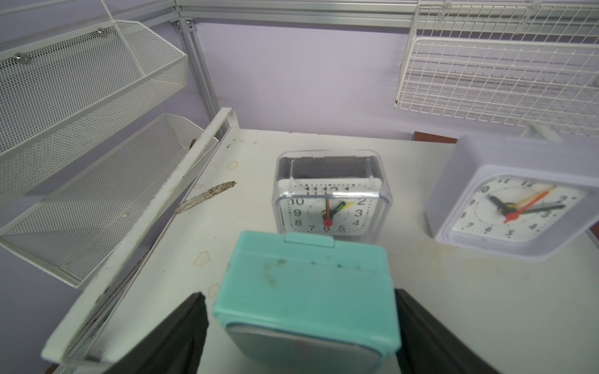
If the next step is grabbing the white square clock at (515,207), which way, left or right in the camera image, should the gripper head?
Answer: right
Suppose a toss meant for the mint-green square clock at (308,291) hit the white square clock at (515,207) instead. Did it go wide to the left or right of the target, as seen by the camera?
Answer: right
